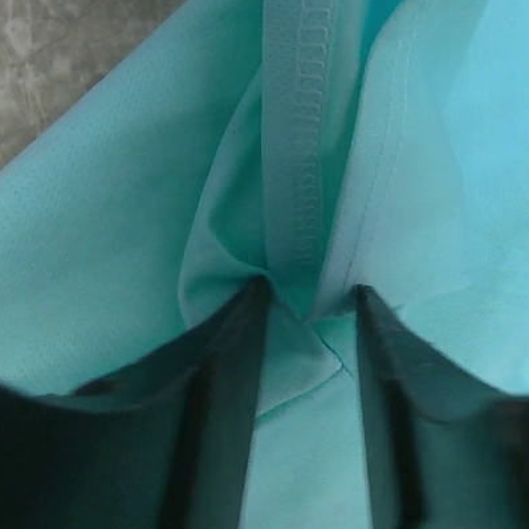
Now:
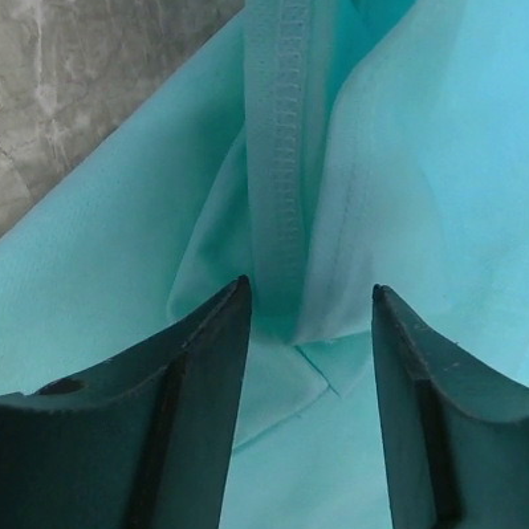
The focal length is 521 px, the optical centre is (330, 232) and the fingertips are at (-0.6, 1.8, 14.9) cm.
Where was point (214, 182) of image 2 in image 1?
[220, 143]
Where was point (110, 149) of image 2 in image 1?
[95, 100]
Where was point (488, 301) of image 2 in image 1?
[499, 283]
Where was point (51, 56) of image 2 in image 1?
out of view
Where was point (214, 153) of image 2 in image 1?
[219, 108]
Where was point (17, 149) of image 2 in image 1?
out of view
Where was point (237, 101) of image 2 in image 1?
[249, 50]
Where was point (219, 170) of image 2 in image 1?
[226, 128]
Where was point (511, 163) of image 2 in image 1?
[528, 137]
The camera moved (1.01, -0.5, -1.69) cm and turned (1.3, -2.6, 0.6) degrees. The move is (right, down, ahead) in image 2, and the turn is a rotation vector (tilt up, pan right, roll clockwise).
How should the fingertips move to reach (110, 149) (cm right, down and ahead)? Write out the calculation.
Same point in image 1: (95, 100)
Lens distortion: small
Without the rotation = (95, 100) rotated by (-1.3, 2.6, -0.6) degrees = (123, 117)
Disparity in y = 117 - 149 = -32 px
Pixels from centre = 117 - 232 = -115 px
Depth = (focal length × move down - pixels from centre × move ahead) / disparity = (521 × (-0.5) - (-115) × (-1.69)) / (-32) = (-260.5 - 194.35) / (-32) = -454.85 / (-32) = 14.2 cm
Right of the camera = (x - centre x) × depth / focal length = (110 - 330) × 14.2 / 521 = -6.0 cm
Down from the camera = (y - centre y) × depth / focal length = (149 - 232) × 14.2 / 521 = -2.3 cm
Offset = (right, down, depth) - fingertips = (-6.0, -2.3, 14.2) - (-0.6, 1.8, 14.9) = (-5.4, -4.1, -0.7) cm
Would closing now pinch that exact spot? no
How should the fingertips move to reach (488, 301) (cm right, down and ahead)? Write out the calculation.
Same point in image 1: (499, 283)
Lens distortion: small
Without the rotation = (499, 283) rotated by (-1.3, 2.6, -0.6) degrees = (527, 294)
Disparity in x = 527 - 488 = 39 px
Pixels from centre = 527 - 330 = 197 px
Depth = (focal length × move right - pixels from centre × move ahead) / disparity = (521 × 1.01 - 197 × (-1.69)) / 39 = (526.21 - (-332.93)) / 39 = 859.14 / 39 = 22.0 cm
Right of the camera = (x - centre x) × depth / focal length = (488 - 330) × 22.0 / 521 = 6.7 cm
Down from the camera = (y - centre y) × depth / focal length = (301 - 232) × 22.0 / 521 = 2.9 cm
Offset = (right, down, depth) - fingertips = (6.7, 2.9, 22.0) - (-0.6, 1.8, 14.9) = (7.3, 1.1, 7.1) cm
Would closing now pinch that exact spot? no
